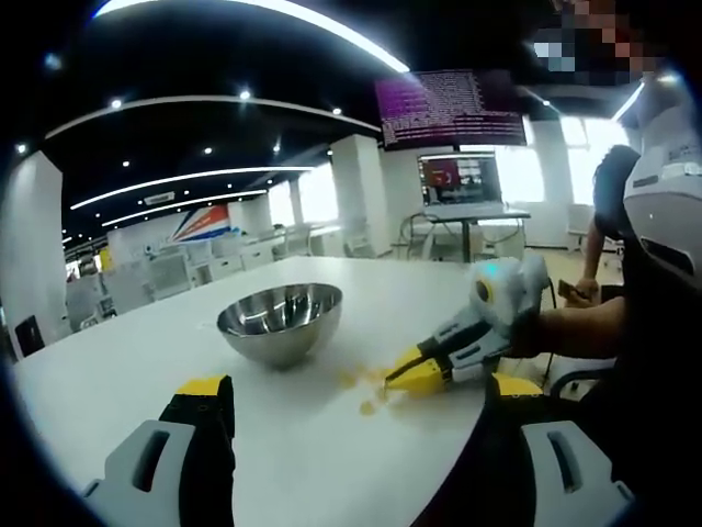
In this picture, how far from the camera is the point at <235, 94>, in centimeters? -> 197.0 cm
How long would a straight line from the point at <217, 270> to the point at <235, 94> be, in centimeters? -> 219.8 cm
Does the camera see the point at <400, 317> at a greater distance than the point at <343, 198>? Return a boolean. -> false
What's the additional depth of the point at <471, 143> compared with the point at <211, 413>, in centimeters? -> 71.4 cm
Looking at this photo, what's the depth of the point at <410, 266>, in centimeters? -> 85.3 cm
